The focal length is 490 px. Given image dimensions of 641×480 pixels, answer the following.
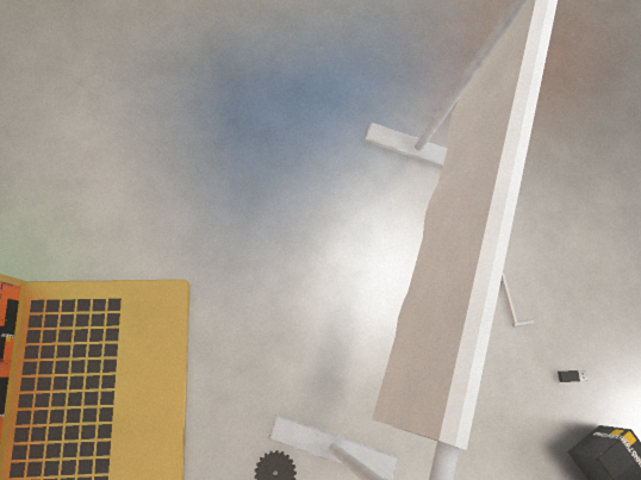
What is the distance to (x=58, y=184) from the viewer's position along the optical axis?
26.03 inches

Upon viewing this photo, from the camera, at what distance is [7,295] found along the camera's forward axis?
57.3cm

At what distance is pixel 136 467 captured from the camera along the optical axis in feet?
1.859

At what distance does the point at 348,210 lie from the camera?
2.320 feet

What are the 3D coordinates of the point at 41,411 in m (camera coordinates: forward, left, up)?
(0.568, 0.334, -0.205)

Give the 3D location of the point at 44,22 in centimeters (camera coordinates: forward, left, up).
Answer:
(72.9, 42.6, 33.7)

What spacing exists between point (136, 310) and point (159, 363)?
0.075 metres

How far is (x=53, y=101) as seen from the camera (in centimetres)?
69.4

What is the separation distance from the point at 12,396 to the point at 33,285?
135 mm

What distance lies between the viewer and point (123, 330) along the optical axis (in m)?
0.607

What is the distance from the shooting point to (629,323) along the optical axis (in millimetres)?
715

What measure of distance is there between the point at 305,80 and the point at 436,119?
225 millimetres

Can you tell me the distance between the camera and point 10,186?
65.1cm

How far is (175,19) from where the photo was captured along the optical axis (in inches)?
29.94

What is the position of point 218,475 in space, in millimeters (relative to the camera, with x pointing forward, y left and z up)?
(587, 124, -287)
